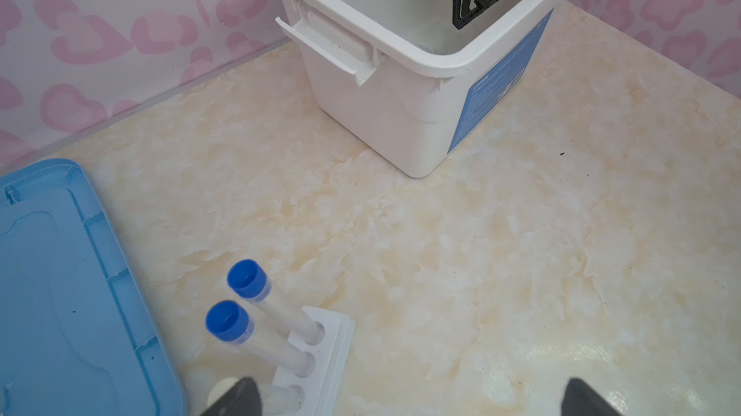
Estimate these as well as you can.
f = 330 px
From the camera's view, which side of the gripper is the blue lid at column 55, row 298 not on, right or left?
right
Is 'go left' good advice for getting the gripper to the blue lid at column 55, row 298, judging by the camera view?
yes
